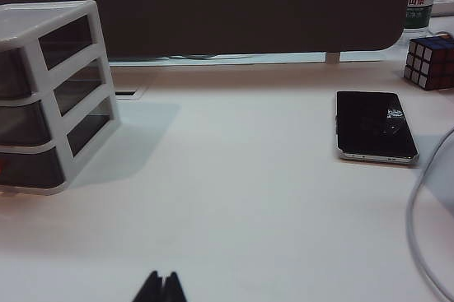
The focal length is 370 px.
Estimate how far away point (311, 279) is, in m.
0.27
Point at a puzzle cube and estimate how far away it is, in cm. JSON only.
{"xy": [432, 62], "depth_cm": 48.4}
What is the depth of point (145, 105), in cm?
55.1
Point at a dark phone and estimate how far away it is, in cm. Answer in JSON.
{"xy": [375, 126], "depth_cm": 42.3}
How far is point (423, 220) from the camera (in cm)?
30.7
